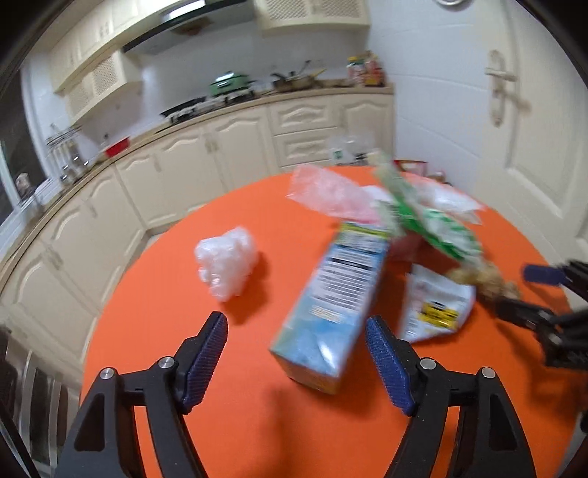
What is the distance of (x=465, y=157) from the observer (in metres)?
0.767

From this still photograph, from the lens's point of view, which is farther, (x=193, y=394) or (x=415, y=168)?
(x=415, y=168)

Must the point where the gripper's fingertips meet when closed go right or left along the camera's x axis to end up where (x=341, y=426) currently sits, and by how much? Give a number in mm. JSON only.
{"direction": "right", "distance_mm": 30}

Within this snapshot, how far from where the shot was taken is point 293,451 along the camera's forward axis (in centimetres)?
10.9

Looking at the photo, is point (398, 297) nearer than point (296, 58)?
Yes

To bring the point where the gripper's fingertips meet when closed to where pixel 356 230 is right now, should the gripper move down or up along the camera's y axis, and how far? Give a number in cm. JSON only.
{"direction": "up", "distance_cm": 5.4}

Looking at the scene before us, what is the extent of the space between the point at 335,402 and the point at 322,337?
0.054 m

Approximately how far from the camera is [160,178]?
1452 mm

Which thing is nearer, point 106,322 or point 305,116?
point 106,322

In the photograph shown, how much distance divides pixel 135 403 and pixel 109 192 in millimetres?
1882

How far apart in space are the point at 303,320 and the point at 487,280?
144mm

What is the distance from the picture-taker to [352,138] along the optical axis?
4.318 feet

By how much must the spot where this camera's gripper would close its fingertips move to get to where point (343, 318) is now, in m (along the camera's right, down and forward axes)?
(0.028, 0.000, -0.005)

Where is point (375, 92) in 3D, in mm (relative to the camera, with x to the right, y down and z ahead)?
(505, -1028, 1141)

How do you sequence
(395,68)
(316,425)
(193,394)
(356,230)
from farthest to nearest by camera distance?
(395,68)
(356,230)
(316,425)
(193,394)

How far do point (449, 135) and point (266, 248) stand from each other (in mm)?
1110

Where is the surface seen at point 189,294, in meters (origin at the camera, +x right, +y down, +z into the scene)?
(-0.106, 0.039, 0.220)

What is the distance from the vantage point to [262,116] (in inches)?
49.39

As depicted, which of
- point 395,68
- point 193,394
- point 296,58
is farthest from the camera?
point 296,58

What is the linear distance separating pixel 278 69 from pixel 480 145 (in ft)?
5.251

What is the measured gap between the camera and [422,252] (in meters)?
0.210

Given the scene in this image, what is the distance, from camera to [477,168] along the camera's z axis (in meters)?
0.710

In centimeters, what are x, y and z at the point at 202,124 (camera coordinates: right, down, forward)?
(-59.1, -84.5, 124.9)

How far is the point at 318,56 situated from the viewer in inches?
54.19

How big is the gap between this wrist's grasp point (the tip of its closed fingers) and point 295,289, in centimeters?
7.4

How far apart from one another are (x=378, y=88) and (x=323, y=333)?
1567 mm

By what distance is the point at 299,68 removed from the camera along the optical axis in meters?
1.448
